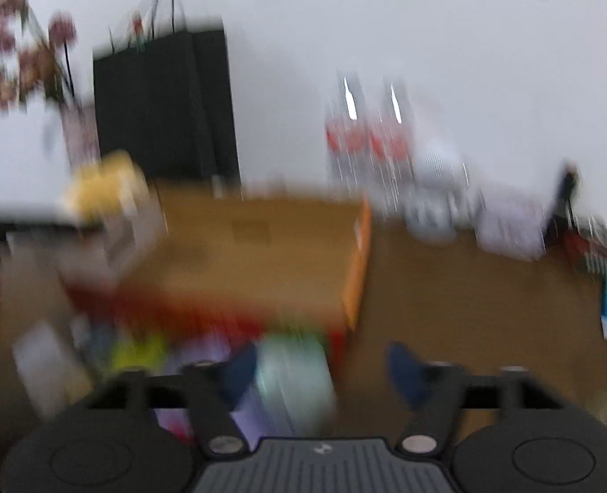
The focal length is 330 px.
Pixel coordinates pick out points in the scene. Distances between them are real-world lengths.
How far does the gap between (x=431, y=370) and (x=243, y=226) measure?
0.403 m

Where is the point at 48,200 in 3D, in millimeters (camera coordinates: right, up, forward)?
(-840, 166, 833)

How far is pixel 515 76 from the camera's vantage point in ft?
1.207

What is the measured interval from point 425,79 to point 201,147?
13.85 inches

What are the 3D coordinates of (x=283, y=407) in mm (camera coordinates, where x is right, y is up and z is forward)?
(-14, -102, 193)

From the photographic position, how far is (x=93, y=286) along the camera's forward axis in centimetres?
27.1

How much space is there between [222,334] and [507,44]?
0.526m

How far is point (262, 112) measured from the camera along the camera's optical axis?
1.720ft

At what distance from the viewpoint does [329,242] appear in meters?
0.444

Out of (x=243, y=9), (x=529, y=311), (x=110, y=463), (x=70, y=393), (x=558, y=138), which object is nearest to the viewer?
(x=110, y=463)

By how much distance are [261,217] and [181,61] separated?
263 millimetres

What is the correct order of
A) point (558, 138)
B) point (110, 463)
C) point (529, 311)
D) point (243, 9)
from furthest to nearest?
point (243, 9) → point (558, 138) → point (529, 311) → point (110, 463)

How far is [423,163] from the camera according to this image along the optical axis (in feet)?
1.405

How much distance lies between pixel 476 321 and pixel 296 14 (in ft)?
1.631

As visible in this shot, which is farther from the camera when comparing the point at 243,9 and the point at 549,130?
the point at 243,9

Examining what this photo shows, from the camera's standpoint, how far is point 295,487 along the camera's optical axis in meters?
0.042

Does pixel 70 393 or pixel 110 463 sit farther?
pixel 70 393

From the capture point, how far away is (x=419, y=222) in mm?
479

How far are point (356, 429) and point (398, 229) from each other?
32.3 cm

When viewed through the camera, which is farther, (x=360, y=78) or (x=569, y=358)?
(x=360, y=78)

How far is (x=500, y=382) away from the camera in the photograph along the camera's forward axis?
0.236 feet

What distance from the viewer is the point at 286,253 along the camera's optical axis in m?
0.424

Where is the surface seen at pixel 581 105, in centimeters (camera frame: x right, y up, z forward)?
(42.8, 23.5, 34.1)
